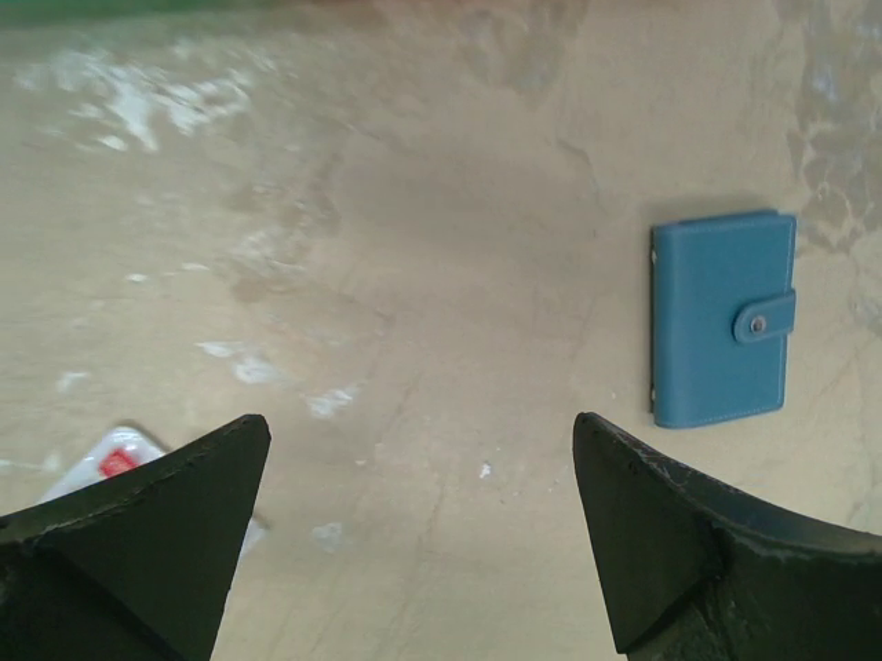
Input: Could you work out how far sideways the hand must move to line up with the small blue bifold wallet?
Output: Maybe 14.5 cm right.
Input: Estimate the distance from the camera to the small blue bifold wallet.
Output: 26.3 cm from the camera.
